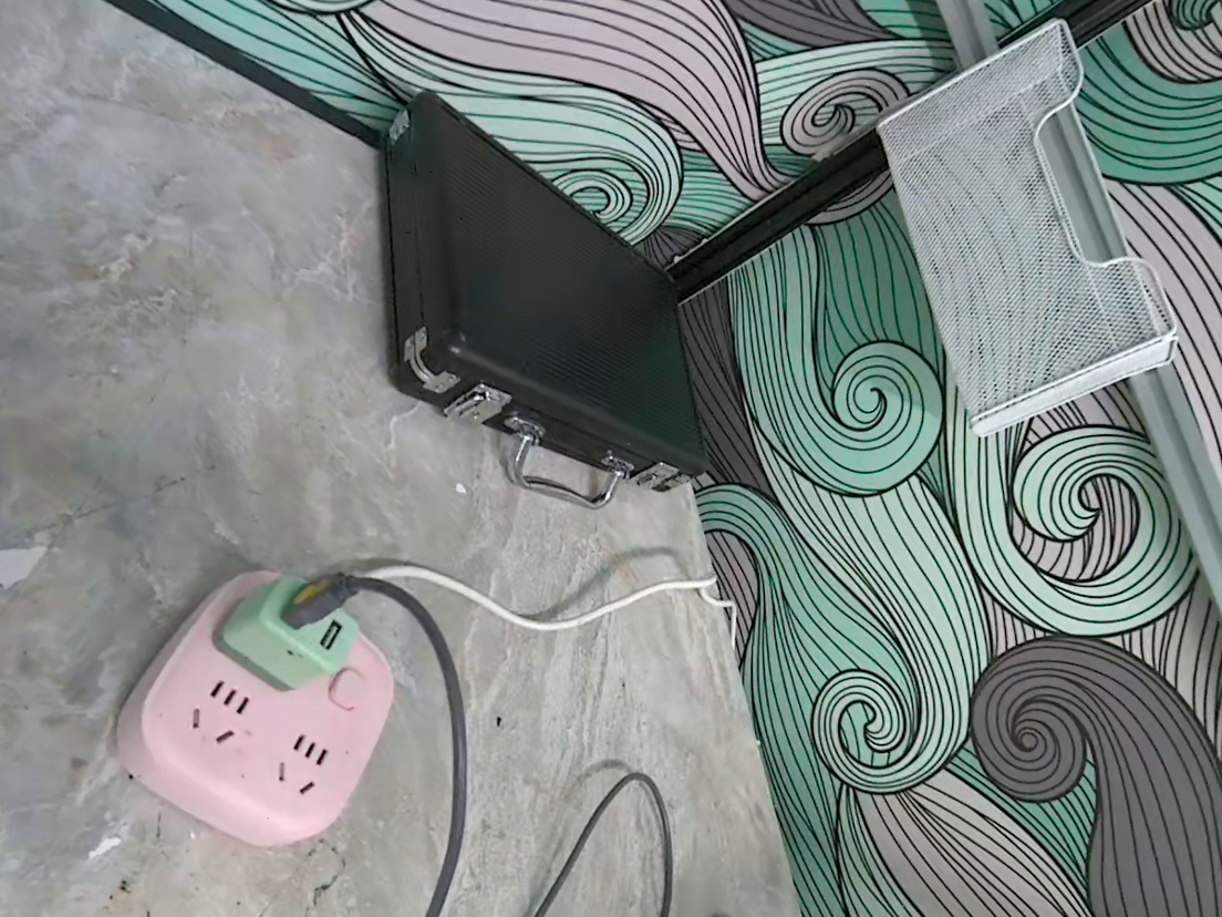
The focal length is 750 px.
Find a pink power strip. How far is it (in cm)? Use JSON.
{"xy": [256, 741], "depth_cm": 32.5}
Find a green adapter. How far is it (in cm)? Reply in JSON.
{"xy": [285, 632], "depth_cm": 30.5}
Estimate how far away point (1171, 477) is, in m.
0.581
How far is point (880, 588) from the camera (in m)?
0.731
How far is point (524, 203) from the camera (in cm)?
57.1
